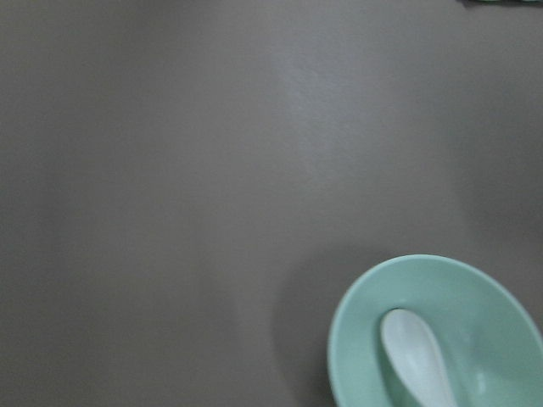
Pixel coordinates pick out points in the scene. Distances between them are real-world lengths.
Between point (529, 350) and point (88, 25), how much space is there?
0.44m

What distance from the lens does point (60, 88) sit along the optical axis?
1.139ft

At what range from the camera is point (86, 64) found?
35.8cm

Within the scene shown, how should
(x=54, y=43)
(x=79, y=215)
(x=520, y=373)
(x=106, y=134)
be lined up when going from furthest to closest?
(x=54, y=43), (x=106, y=134), (x=79, y=215), (x=520, y=373)

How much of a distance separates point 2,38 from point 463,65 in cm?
44.1

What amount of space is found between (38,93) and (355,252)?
0.30m

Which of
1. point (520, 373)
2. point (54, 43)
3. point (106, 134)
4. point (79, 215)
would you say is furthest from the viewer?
point (54, 43)

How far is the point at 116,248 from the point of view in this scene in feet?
0.99

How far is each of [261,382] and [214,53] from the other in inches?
11.37

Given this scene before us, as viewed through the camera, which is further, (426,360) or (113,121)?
(113,121)

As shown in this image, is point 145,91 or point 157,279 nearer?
point 157,279

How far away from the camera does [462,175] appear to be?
0.35m

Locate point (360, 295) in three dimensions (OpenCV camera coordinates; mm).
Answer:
(57, 57, 253)

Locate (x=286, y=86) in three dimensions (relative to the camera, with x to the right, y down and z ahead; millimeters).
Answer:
(13, -111, 366)

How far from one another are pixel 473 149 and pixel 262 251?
21.3 cm

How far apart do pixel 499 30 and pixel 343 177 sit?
0.25 m

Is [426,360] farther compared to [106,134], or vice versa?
[106,134]

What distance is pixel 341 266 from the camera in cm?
30.8

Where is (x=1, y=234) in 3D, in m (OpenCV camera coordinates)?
(-0.205, 0.022, 0.298)

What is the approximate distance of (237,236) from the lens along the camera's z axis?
311mm

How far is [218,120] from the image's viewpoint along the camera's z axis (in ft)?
1.14

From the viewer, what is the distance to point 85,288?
28.8cm

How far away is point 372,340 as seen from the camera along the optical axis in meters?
0.28
